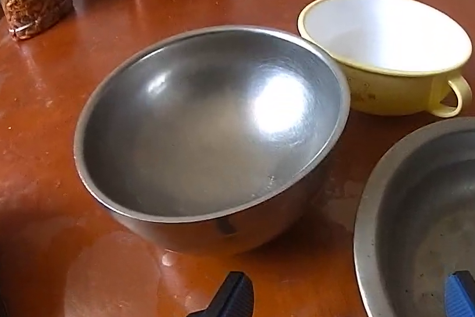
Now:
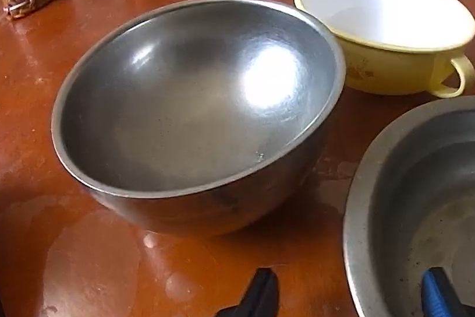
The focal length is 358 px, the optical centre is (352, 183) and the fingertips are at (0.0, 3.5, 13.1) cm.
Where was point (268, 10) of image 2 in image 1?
[273, 38]
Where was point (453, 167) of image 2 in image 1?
[452, 184]
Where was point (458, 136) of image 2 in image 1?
[456, 154]
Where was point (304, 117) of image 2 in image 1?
[312, 141]
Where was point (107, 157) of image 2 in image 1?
[126, 180]
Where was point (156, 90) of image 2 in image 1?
[170, 116]
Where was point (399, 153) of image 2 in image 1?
[402, 173]
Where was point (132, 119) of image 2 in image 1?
[149, 144]
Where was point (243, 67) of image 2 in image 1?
[252, 94]
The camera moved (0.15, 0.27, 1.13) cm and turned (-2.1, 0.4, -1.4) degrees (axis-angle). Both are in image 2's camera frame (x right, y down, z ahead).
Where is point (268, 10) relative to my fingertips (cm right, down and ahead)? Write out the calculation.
In image 1: (273, 38)
Lens distortion: too large to triangulate
Estimated depth ~ 14.8 cm
Right of the camera ~ -3.9 cm
Down from the camera ~ -8.0 cm
Offset = (right, down, depth) - fingertips = (-3.9, -8.0, 14.8) - (0.0, 3.5, 13.1) = (-3.9, -11.5, 1.7) cm
Between the fingers? no
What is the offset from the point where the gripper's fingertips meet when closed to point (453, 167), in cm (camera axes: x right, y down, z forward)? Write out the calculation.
In image 1: (452, 184)
Lens distortion: small
Corrected for the turn = (452, 184) rotated by (2.1, -0.4, 1.4) degrees = (449, 173)
Parallax in y = 173 - 167 = 6 px, too small to triangulate
Estimated depth ~ 16.3 cm
Right of the camera = (x - centre x) * depth / focal length = (453 - 352) * 16.3 / 358 = 4.6 cm
Down from the camera = (y - centre y) * depth / focal length = (167 - 183) * 16.3 / 358 = -0.7 cm
Offset = (right, down, depth) - fingertips = (4.6, -0.7, 16.3) - (0.0, 3.5, 13.1) = (4.6, -4.2, 3.2) cm
Between the fingers? no
